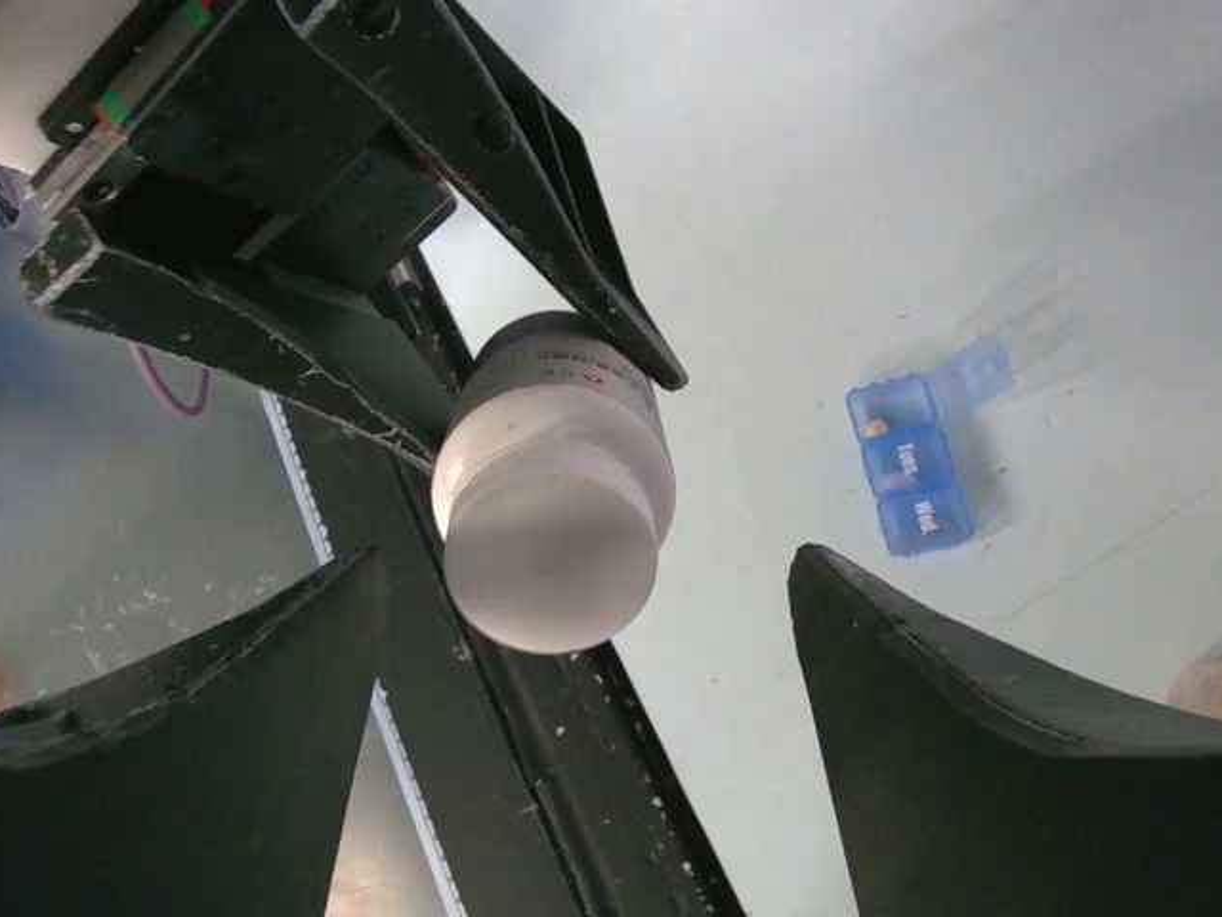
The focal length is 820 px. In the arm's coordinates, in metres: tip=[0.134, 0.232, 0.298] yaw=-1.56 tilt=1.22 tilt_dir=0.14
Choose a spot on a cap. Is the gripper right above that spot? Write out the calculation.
Cap: pixel (552, 526)
Where the gripper would land: (588, 556)
Offset right in the picture ~ -0.003 m
Offset up in the picture ~ 0.004 m
Picture right, in the arm's axes = (cos(yaw), sin(yaw)) = (cos(-1.56), sin(-1.56)) = (0.011, -1.000)
Picture up, in the arm's axes = (-sin(yaw), cos(yaw)) = (1.000, 0.011)
Move = offset right * picture right + offset up * picture up = -0.003 * (0.011, -1.000) + 0.004 * (1.000, 0.011) = (0.004, 0.003) m
Goal = tip + move = (0.134, 0.232) + (0.004, 0.003) = (0.138, 0.235) m
Length of the move = sqrt(0.004**2 + 0.003**2) = 0.005 m
Lined up (within 0.02 m)? 0.005 < 0.02, so yes
